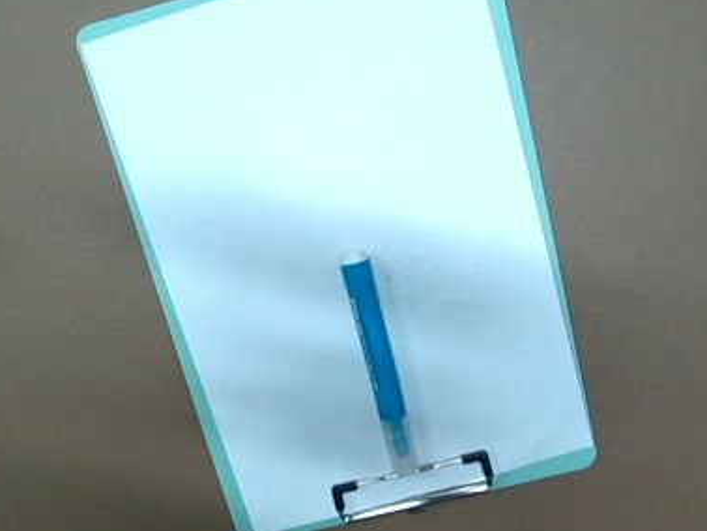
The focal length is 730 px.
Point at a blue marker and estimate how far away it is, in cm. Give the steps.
Position in the image: (354, 262)
Edges: (351, 250), (407, 473)
Size in the image = √((407 - 351)² + (473 - 250)²) = 230 px
Real size ≈ 13.5 cm
Distance from the camera = focal length · real size / size in the image = 730 · 13.5 / 230 = 42.8 cm
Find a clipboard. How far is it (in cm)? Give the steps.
Position in the image: (317, 109)
Edges: (158, 292), (543, 187)
Size in the image = √((543 - 158)² + (292 - 187)²) = 399 px
Real size ≈ 22.2 cm
Distance from the camera = focal length · real size / size in the image = 730 · 22.2 / 399 = 40.6 cm
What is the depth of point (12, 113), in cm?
39.1
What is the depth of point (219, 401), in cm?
42.4
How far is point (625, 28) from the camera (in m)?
0.38
